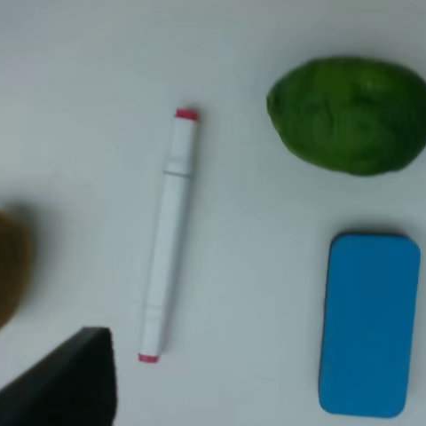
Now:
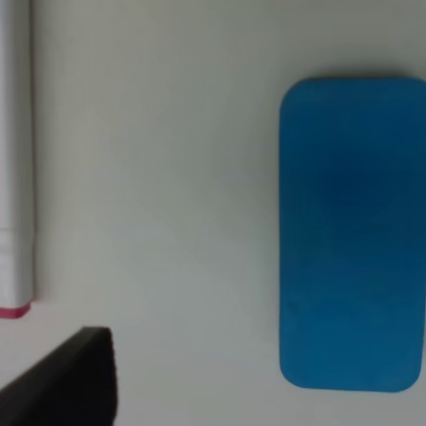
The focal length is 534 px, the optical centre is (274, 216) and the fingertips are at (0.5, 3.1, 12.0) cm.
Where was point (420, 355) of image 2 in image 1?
[405, 393]
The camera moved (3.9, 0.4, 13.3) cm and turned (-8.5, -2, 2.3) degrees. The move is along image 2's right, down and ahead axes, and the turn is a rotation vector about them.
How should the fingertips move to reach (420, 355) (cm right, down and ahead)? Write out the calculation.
In image 1: (405, 393)
Lens distortion: small
Without the rotation = (405, 393) rotated by (8.5, 2, -2.3) degrees = (425, 304)
Parallax in y = 304 - 355 = -51 px
Pixels from centre = 304 - 216 = 88 px
Depth = (focal length * move down - pixels from centre * move ahead) / parallax = (534 * 0.4 - 88 * 13.3) / (-51) = (213.6 - 1170.4) / (-51) = -956.8 / (-51) = 18.8 cm
Right of the camera = (x - centre x) * depth / focal length = (420 - 274) * 18.8 / 534 = 5.1 cm
Down from the camera = (y - centre y) * depth / focal length = (355 - 216) * 18.8 / 534 = 4.9 cm
Offset = (right, down, depth) - fingertips = (5.1, 4.9, 18.8) - (0.5, 3.1, 12.0) = (4.6, 1.8, 6.8) cm
Between the fingers? no
